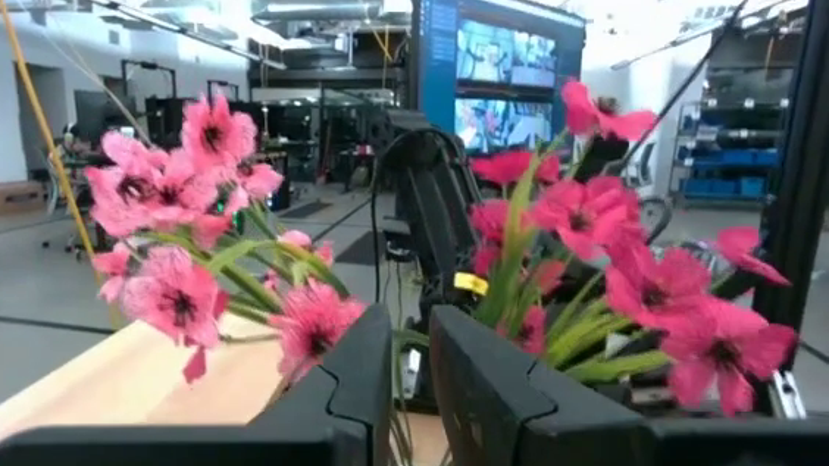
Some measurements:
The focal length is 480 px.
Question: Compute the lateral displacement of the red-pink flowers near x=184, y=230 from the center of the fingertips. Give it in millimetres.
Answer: Left 86 millimetres.

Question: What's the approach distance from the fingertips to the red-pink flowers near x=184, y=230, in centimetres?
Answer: About 9.3 centimetres.

